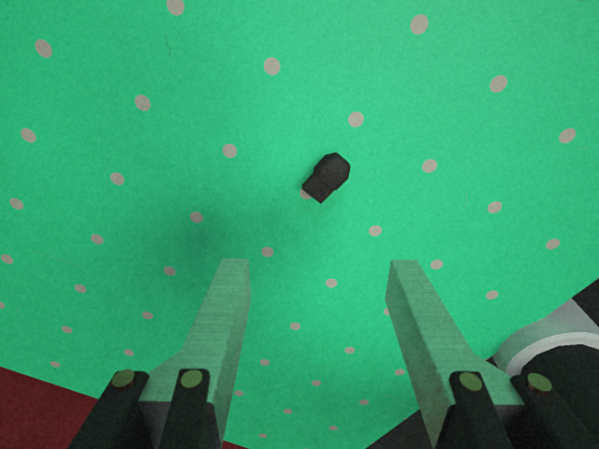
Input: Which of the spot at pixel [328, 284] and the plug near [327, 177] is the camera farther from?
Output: The spot at pixel [328, 284].
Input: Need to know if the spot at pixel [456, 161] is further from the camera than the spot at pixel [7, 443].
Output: No.
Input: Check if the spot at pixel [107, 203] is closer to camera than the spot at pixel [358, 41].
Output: No.
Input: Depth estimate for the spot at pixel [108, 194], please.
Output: 0.25 meters.
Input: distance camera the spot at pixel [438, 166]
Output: 0.23 meters.
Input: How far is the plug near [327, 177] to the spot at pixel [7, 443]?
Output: 0.53 meters.
